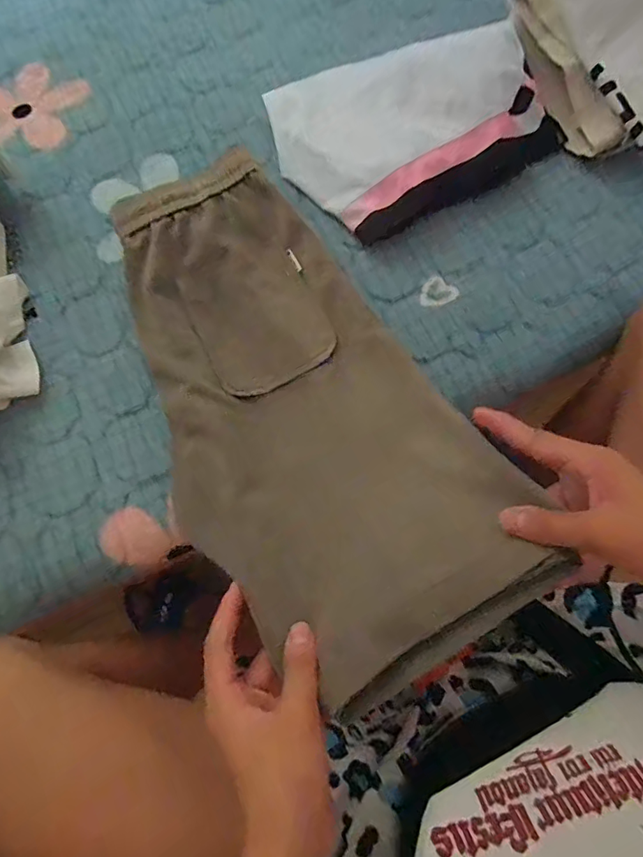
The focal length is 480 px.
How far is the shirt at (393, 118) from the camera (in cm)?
53.0
